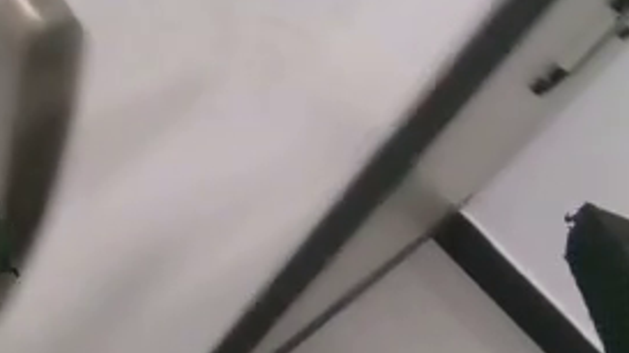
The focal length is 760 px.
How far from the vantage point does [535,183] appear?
1.09m

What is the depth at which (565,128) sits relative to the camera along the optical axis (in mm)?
1037

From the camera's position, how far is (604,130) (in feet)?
3.34

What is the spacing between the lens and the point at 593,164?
1.04 m

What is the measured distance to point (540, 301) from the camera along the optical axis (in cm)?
114.0
